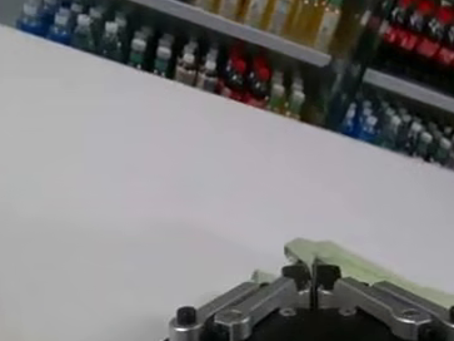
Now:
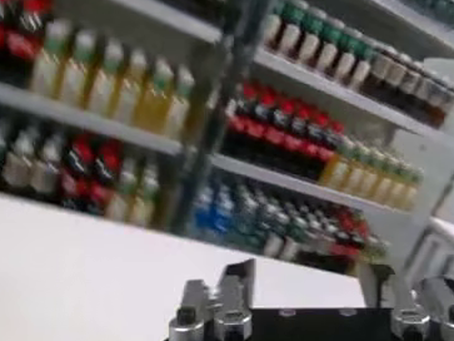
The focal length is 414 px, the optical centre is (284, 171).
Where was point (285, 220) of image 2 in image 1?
[429, 139]
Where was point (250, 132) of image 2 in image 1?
[402, 43]
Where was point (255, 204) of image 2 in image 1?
[399, 122]
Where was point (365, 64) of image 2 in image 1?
out of view
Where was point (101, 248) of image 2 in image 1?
[307, 147]
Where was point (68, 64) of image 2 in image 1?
out of view
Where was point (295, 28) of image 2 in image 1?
out of view
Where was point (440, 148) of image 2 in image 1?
out of view
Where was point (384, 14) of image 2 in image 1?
out of view
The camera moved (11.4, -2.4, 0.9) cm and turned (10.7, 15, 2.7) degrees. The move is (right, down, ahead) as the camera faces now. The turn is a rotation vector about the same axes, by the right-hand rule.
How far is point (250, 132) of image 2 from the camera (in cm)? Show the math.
Same point in image 1: (402, 43)
Lens distortion: small
Without the rotation = (402, 43) rotated by (-10.7, -15, -2.7) degrees = (284, 125)
Disparity in x = 284 - 250 = 34 px
Pixels from centre = 284 - 284 = 0 px
Depth = (focal length * move right - pixels from centre * move ahead) / disparity = (414 * 11.4 - 0 * 0.9) / 34 = (4719.6 - 0) / 34 = 4719.6 / 34 = 138.8 cm
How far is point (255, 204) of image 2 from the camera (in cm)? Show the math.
Same point in image 1: (399, 122)
Lens distortion: small
Without the rotation = (399, 122) rotated by (-10.7, -15, -2.7) degrees = (287, 198)
Disparity in x = 287 - 255 = 32 px
Pixels from centre = 287 - 284 = 3 px
Depth = (focal length * move right - pixels from centre * move ahead) / disparity = (414 * 11.4 - 3 * 0.9) / 32 = (4719.6 - 2.7) / 32 = 4716.9 / 32 = 147.4 cm
